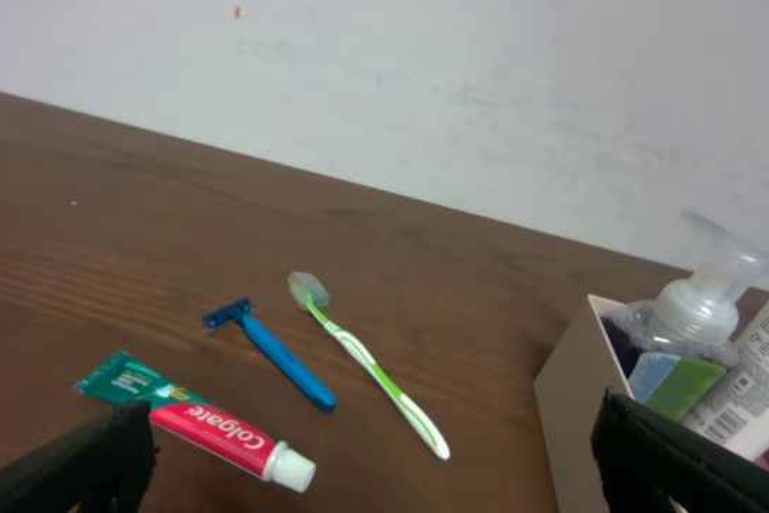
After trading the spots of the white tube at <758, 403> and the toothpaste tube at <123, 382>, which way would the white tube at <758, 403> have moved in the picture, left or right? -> Left
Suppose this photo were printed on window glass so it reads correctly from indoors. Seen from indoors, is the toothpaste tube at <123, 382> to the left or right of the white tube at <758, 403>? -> Left
